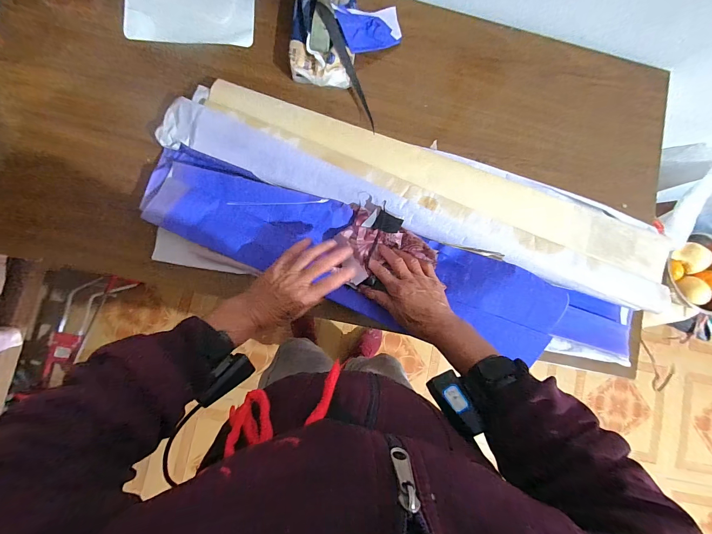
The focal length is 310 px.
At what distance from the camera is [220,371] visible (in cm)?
35.4

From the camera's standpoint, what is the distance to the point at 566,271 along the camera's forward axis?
0.467 m

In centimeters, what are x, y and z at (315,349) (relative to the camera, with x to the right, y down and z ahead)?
(-9.6, 19.6, 73.2)

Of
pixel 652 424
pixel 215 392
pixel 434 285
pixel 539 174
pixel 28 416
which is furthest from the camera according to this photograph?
pixel 652 424

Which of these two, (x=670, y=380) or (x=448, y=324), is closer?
(x=448, y=324)

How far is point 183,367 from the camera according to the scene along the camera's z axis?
30.2 cm

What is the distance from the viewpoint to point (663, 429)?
4.257 feet

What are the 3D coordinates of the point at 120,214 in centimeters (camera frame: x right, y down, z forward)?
(-36.3, -8.1, 47.8)

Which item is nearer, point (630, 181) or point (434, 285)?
point (434, 285)

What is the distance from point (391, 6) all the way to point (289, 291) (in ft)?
1.632

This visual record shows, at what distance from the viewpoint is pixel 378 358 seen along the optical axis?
2.730 ft

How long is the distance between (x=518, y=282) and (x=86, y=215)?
63.5 centimetres

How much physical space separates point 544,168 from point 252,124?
0.472 meters

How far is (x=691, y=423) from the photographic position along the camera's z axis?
132.1 centimetres

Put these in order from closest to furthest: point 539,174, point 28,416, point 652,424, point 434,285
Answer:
point 28,416, point 434,285, point 539,174, point 652,424

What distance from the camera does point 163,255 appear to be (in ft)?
1.464

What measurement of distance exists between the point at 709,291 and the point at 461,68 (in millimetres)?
945

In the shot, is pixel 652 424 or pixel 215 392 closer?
pixel 215 392

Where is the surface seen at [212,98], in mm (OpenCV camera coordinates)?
(-210, -246, 451)

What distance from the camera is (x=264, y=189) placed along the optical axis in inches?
18.04

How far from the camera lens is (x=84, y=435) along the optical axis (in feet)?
0.771

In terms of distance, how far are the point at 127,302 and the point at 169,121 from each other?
871 mm

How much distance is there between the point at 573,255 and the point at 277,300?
1.437ft
